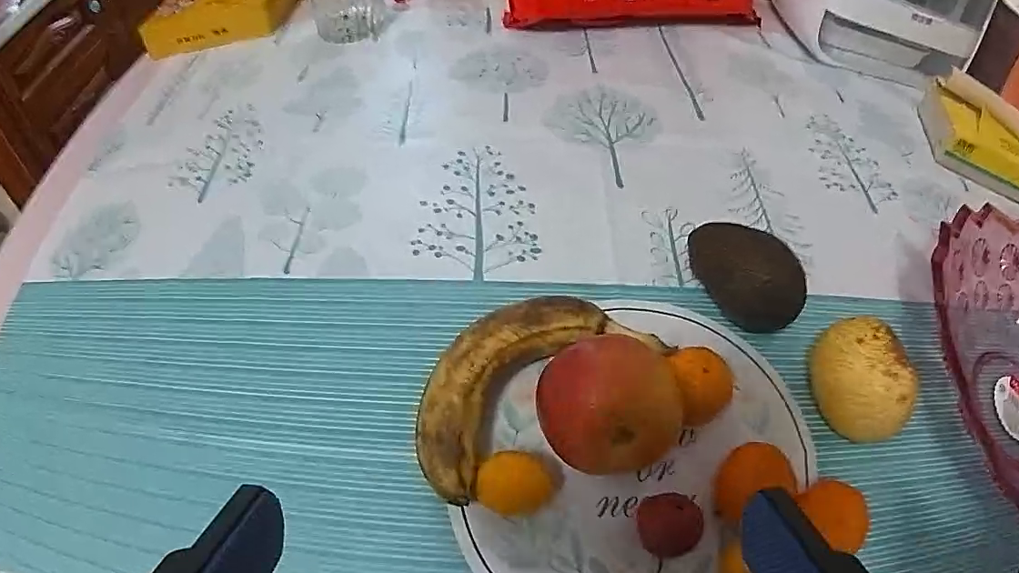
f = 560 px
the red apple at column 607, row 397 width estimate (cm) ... 7
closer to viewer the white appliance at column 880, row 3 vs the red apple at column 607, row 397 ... red apple
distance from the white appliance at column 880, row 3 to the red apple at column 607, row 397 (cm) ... 53
